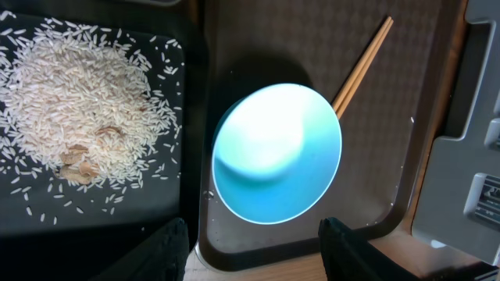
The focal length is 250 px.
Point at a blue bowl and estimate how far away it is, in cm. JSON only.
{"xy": [278, 144], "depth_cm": 25.3}
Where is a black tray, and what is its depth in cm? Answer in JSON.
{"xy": [68, 254], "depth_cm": 19.5}
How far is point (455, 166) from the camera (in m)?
0.341
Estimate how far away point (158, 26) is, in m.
0.184
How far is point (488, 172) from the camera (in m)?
0.310
